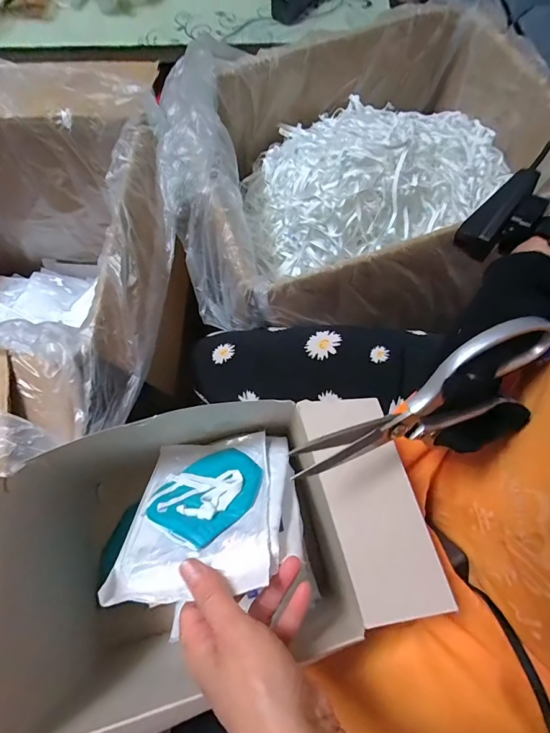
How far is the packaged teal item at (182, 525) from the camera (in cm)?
34.2
